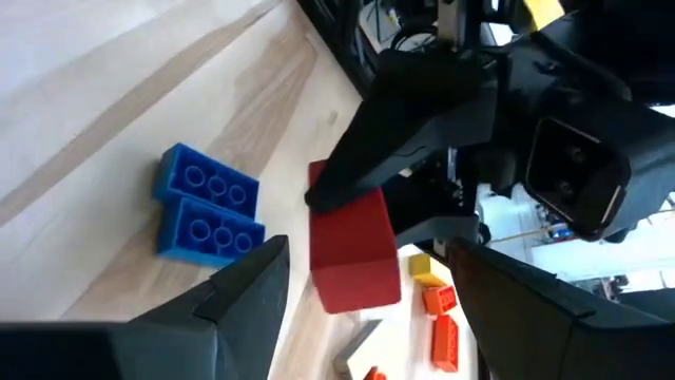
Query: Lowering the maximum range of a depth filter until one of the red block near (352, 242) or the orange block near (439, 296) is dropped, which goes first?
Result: The orange block
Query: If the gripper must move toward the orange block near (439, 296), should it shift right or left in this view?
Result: Right
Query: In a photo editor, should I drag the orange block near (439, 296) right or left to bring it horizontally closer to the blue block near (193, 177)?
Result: Left
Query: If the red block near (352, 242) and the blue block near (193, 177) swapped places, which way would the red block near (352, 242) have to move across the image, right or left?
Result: Left
